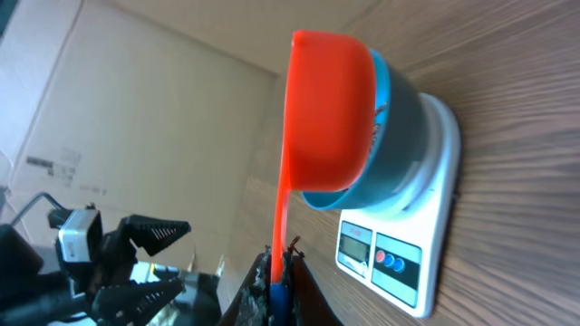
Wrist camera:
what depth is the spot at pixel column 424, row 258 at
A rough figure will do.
Around 10 inches.
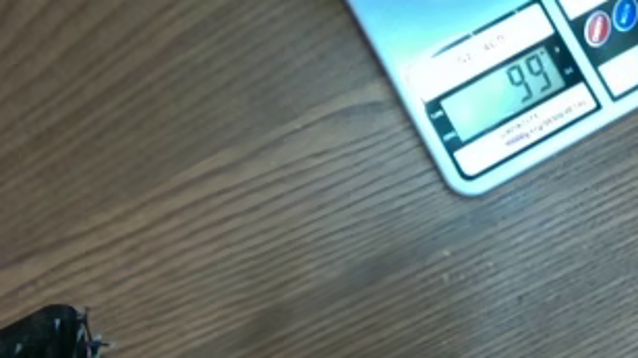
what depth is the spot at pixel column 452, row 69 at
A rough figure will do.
Around 11 inches.
